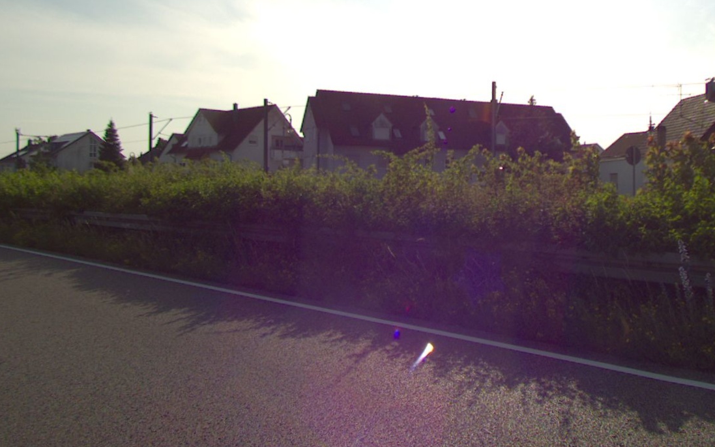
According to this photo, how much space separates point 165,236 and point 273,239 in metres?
3.19

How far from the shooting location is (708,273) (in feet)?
17.5

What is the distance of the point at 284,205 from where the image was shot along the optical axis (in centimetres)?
974

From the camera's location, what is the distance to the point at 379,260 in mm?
8286

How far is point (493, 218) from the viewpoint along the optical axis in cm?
697

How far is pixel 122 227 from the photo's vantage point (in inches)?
544

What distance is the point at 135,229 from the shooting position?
1315 cm

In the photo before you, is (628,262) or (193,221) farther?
(193,221)

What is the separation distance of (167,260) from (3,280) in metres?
2.34

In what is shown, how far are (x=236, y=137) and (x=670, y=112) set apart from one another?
48.5 meters

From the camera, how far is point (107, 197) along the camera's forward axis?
14923mm

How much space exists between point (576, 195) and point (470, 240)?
1368 millimetres

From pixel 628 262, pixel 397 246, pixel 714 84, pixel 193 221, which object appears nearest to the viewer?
pixel 628 262

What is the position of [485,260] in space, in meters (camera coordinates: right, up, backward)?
(1.39, -0.40, -7.00)

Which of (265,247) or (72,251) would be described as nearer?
(265,247)

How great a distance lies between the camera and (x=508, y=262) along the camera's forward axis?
6.81 m

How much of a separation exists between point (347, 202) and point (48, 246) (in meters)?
8.74

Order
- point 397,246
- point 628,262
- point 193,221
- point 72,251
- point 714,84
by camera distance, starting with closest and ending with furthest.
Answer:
1. point 628,262
2. point 397,246
3. point 193,221
4. point 72,251
5. point 714,84

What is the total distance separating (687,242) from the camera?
5469mm

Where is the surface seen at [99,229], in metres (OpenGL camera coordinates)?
(-5.64, -0.08, -15.17)

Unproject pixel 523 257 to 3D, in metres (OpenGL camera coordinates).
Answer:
(1.75, -0.35, -6.74)

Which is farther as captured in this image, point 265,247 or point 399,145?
point 399,145

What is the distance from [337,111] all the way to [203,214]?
54928 millimetres
